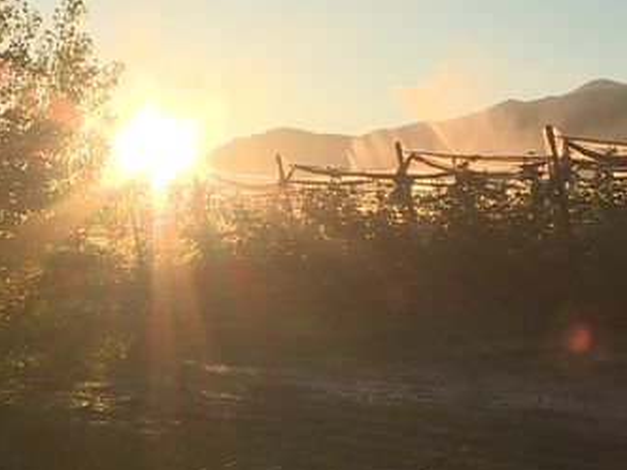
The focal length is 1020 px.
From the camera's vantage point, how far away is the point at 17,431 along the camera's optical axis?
9219 millimetres

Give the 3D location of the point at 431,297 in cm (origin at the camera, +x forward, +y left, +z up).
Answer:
(1648, -192, -101)

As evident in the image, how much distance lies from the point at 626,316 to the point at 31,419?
841 centimetres

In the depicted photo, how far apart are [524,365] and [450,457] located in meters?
4.30

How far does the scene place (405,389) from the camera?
11988mm

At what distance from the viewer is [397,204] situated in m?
18.8

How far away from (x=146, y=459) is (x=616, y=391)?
544 centimetres

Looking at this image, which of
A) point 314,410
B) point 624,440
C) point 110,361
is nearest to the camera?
point 624,440

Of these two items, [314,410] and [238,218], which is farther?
[238,218]

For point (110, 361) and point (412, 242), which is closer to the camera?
point (110, 361)

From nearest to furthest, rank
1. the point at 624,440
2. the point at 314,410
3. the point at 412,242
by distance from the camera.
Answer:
the point at 624,440 < the point at 314,410 < the point at 412,242

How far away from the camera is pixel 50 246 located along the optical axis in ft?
32.4

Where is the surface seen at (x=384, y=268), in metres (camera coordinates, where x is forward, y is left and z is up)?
(17.40, -1.21, -0.58)

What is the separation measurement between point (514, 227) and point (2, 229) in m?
8.98

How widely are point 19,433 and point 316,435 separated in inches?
109

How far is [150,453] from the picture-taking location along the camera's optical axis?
863cm

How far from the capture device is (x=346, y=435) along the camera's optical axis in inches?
390

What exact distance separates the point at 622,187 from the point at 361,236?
4872 millimetres

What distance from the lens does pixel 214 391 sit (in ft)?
40.2

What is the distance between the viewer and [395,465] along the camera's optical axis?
8.70 metres

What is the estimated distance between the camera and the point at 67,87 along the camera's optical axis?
400 inches

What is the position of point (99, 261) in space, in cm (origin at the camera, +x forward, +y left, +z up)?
(1149, 240, -30)

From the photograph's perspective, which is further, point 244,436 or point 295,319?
point 295,319
